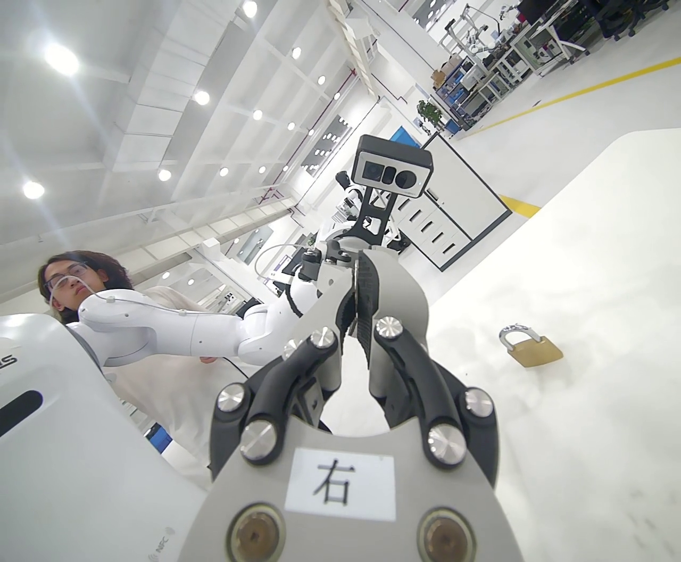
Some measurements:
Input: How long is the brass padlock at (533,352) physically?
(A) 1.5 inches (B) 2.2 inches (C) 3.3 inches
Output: B
